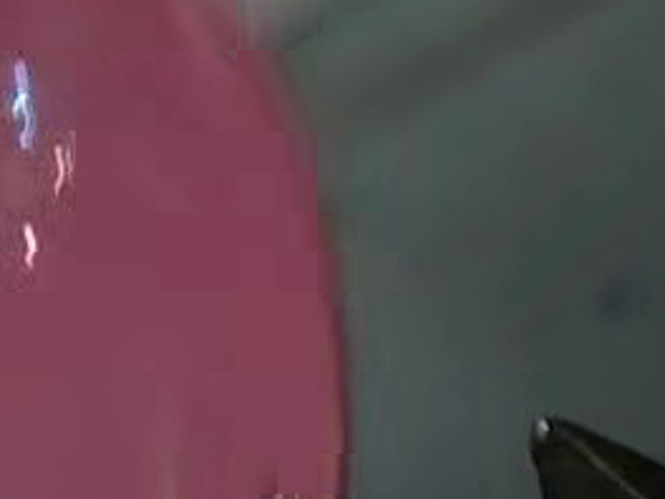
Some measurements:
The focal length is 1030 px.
pixel x=117, y=333 / pixel x=653, y=210 distance (cm): 84
pixel x=117, y=333 z distance from camera (cm): 18
3D distance between pixel x=615, y=475 and pixel x=112, y=144 (cm): 11
